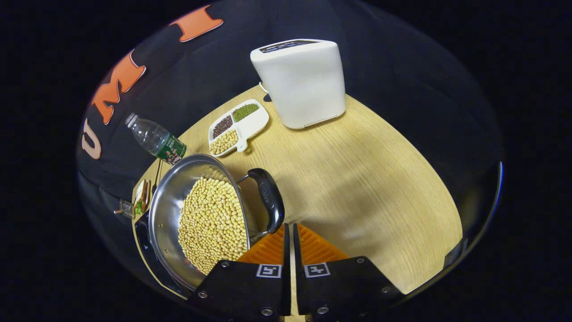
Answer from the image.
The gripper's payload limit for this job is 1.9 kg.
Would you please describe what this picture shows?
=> A wide-angle view from above a gripper shows a metal pot of yellowish beans, a divided dish of beans, a clear bottle with a green label and a white boxy object on a table, with orange letters on a dark background.
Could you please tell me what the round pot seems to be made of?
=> Shiny metal, probably stainless steel
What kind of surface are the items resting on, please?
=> A pale wood-look table
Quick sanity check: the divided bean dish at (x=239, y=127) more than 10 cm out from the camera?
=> Yes
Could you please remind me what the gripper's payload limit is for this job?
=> The gripper's payload limit for this job is 1.9 kg.
